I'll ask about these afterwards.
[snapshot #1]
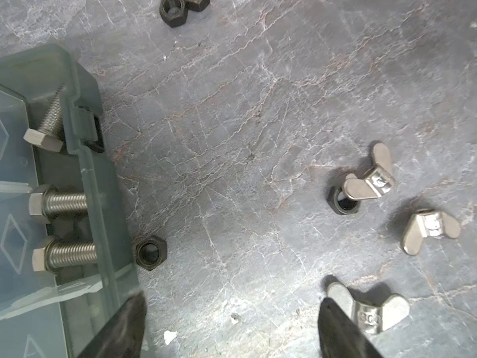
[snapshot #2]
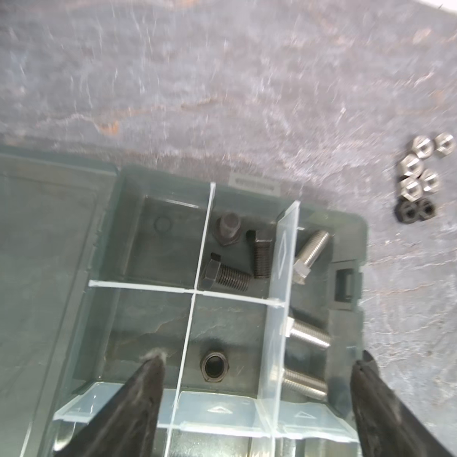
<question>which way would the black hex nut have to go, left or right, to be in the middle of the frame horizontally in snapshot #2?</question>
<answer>left</answer>
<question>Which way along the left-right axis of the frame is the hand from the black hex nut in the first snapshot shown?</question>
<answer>right</answer>
